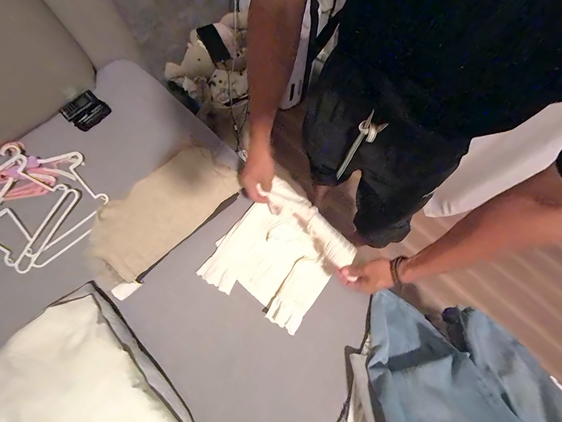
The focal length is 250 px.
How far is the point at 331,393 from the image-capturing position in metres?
0.668

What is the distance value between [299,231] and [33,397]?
643 millimetres

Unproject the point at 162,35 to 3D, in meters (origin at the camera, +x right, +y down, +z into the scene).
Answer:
(-0.485, -0.718, 1.028)

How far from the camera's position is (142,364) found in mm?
566

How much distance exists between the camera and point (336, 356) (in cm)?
70.4

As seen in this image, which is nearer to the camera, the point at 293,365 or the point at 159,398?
the point at 159,398

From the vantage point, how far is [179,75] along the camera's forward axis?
98.4cm

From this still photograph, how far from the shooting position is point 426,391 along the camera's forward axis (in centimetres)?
49.8

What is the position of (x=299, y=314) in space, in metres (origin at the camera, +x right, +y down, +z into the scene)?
(0.044, 0.251, 0.607)

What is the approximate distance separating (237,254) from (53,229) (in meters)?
0.489

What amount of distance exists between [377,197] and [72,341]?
0.795 meters

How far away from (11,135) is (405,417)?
120.5 centimetres

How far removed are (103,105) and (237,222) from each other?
0.597 metres

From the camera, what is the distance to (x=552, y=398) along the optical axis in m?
0.485

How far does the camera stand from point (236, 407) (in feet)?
2.299

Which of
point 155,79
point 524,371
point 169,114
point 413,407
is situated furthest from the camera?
point 169,114

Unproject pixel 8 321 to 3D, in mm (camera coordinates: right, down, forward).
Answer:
(-761, 307, 701)

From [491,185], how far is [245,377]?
1.180m

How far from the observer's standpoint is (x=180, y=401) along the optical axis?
56.8cm

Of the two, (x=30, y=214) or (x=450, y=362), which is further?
(x=30, y=214)

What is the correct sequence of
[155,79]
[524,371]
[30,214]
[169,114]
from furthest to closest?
1. [169,114]
2. [155,79]
3. [30,214]
4. [524,371]

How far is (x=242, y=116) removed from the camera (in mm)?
1133
